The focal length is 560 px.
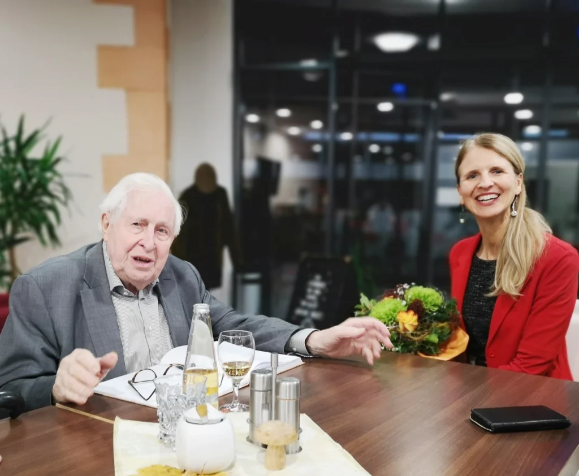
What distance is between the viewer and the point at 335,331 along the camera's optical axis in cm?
169

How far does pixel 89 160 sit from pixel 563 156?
3985 millimetres

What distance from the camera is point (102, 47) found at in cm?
445

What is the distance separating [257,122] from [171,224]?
12.7ft

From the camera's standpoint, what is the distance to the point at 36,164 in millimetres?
3977

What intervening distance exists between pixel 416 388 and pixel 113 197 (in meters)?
1.10

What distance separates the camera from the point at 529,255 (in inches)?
87.7

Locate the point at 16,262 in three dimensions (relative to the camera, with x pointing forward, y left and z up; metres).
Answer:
(4.29, 2.10, -0.19)

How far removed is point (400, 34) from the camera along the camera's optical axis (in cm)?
521

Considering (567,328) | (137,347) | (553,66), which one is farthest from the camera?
(553,66)

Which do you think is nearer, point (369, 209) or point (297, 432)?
point (297, 432)

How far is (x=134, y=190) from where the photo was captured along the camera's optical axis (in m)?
1.78

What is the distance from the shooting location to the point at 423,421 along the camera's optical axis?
1297mm

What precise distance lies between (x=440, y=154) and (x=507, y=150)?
2945mm

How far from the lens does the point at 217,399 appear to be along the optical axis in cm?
129

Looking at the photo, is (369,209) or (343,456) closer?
(343,456)

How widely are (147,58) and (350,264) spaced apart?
94.3 inches

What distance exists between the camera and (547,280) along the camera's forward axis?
2.20m

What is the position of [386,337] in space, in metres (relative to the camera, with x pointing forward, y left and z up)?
(1.67, -0.29, -0.30)

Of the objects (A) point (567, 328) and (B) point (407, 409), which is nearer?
(B) point (407, 409)

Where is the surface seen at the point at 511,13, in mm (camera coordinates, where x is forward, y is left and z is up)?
(4875, -1942, 1962)

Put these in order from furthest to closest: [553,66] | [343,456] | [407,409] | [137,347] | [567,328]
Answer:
[553,66] → [567,328] → [137,347] → [407,409] → [343,456]

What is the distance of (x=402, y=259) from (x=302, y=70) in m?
2.08
